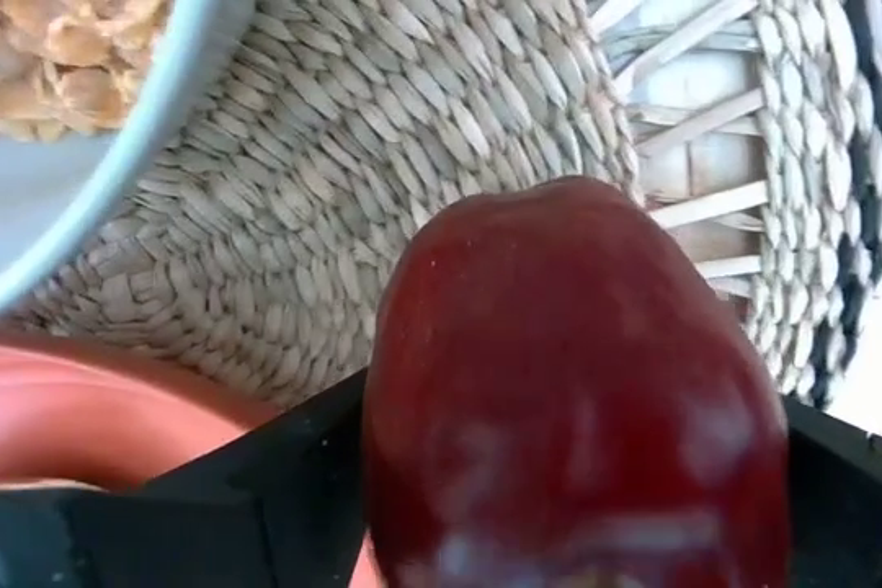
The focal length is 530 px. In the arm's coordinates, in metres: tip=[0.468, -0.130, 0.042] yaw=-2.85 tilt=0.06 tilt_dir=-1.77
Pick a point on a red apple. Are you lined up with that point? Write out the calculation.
Red apple: pixel (575, 392)
Going straight down, the gripper lands at: (550, 386)
Gap right in the picture ~ -0.002 m
Gap up in the picture ~ 0.020 m
Picture right, in the arm's axes = (cos(yaw), sin(yaw)) = (cos(-2.85), sin(-2.85)) = (-0.958, -0.287)
Picture up, in the arm's axes = (-sin(yaw), cos(yaw)) = (0.287, -0.958)
Move = gap right * picture right + gap up * picture up = -0.002 * (-0.958, -0.287) + 0.020 * (0.287, -0.958) = (0.008, -0.019) m
Target = tip + move = (0.468, -0.130) + (0.008, -0.019) = (0.476, -0.149) m
Length of the move = sqrt(0.008**2 + (-0.019)**2) = 0.021 m
Lined up (within 0.02 m)? 0.021 >= 0.02, so no
